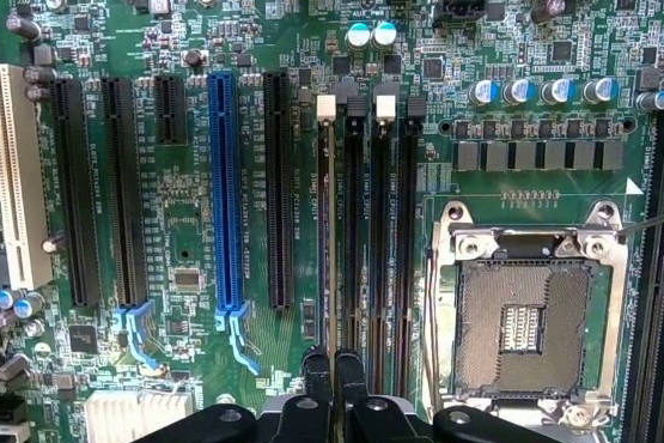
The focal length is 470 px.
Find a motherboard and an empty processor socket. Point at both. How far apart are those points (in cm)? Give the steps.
Motherboard: pixel (182, 234), depth ≈ 19.1 cm
Empty processor socket: pixel (523, 317), depth ≈ 18.6 cm
Offset in the image plane ≈ 14.0 cm
Depth offset = 19.1 − 18.6 = 0.5 cm
Distance = √(offset in the image plane² + depth offset²) = √(14.0² + 0.5²) = 14.0 cm
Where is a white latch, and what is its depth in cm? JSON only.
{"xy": [324, 108], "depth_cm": 16.5}
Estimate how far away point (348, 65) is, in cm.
17.5
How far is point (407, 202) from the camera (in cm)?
18.0
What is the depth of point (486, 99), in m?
0.166
